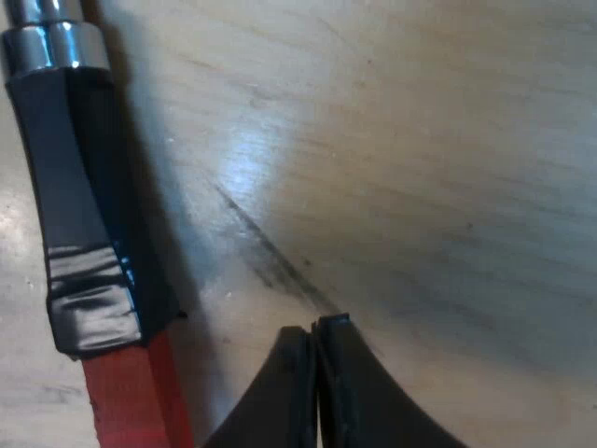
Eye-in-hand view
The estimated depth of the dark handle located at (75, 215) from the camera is 14.4 cm.
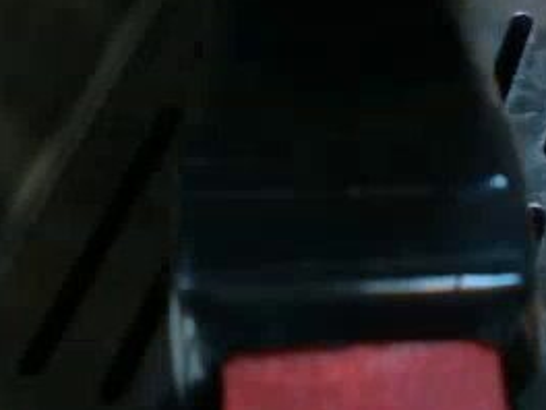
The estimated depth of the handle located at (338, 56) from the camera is 9.6 cm.
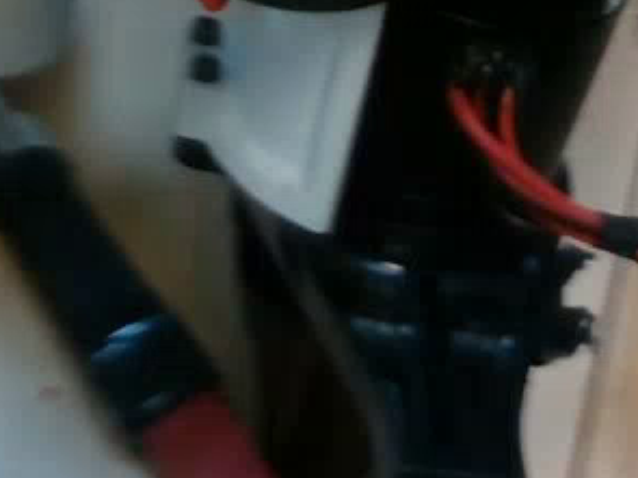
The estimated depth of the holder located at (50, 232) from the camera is 30.1 cm.
